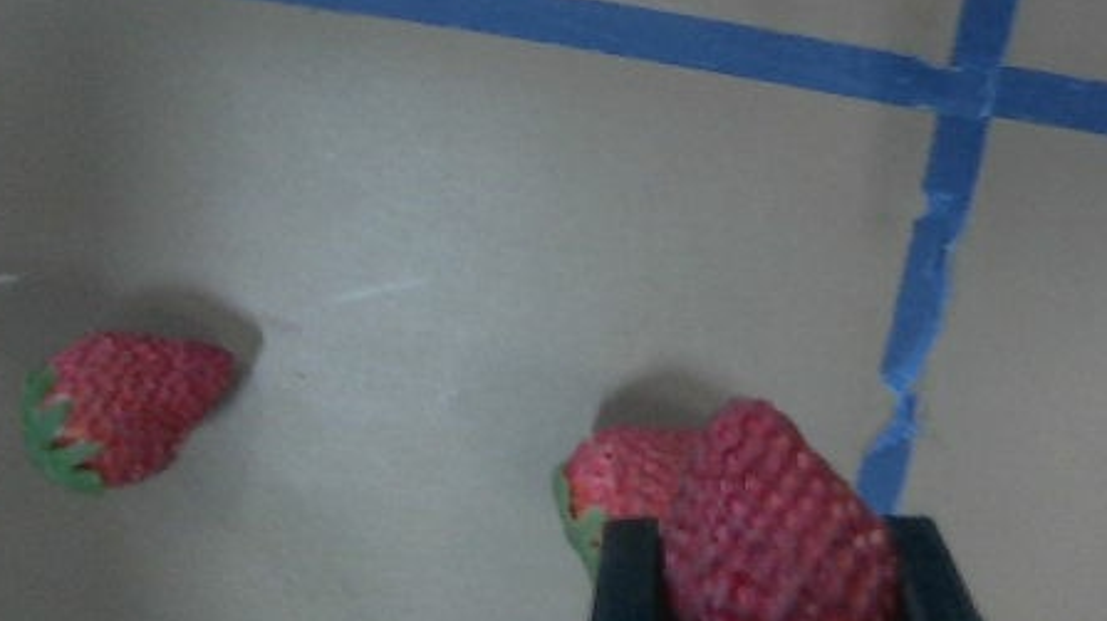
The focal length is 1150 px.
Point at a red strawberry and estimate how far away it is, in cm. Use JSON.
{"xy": [115, 406], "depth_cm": 21.9}
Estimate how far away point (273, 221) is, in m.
0.232
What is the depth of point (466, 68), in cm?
22.0
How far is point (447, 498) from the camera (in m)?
0.246
